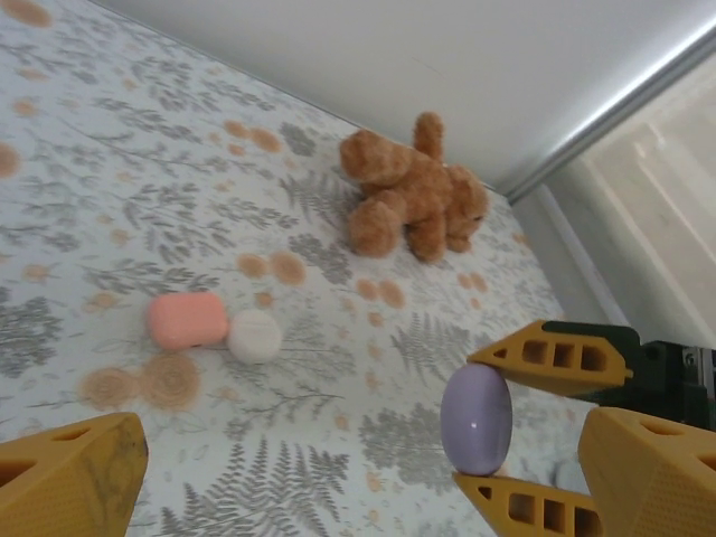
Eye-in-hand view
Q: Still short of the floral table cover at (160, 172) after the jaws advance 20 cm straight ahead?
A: Yes.
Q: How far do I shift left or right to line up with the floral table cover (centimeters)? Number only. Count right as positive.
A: -19.4
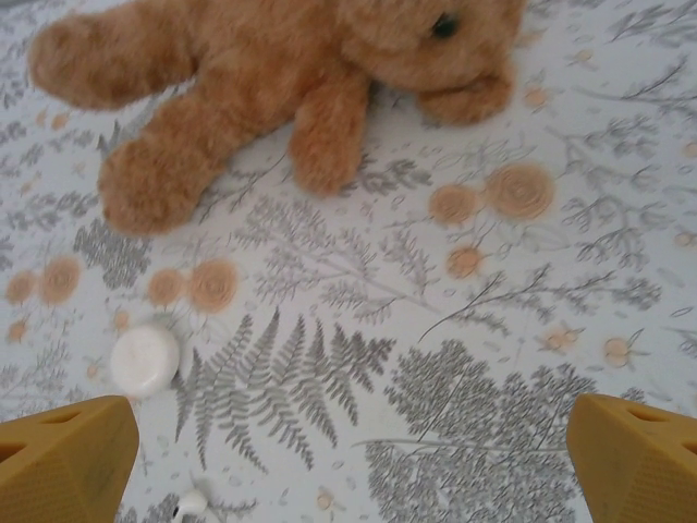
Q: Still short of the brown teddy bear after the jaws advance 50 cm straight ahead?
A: No.
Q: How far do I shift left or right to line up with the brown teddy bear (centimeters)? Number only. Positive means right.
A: -4.9
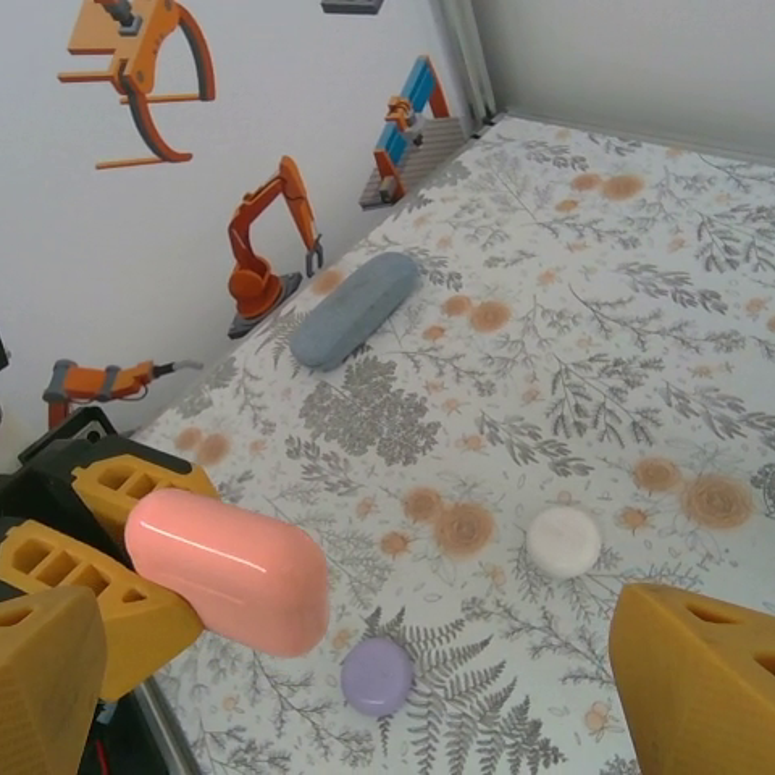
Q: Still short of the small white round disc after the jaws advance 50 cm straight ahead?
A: No.
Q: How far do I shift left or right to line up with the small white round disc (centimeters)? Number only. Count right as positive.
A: 14.2
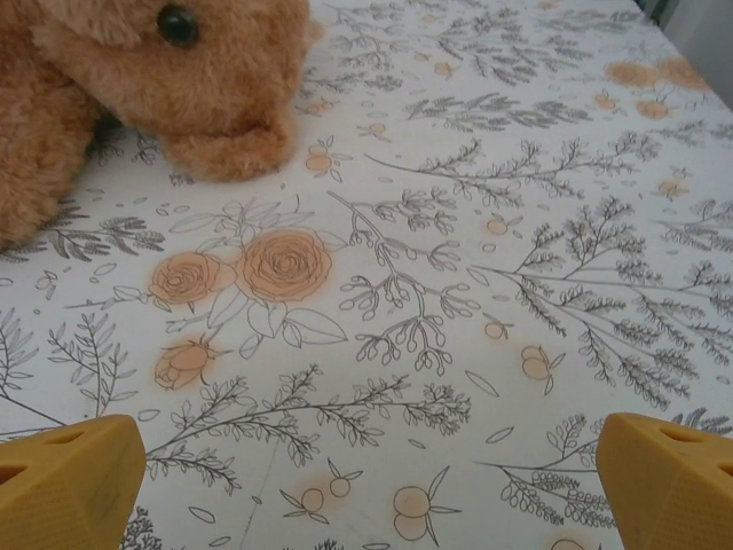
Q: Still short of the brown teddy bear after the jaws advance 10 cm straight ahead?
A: Yes.
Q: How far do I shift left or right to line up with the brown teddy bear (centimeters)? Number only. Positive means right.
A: -7.2
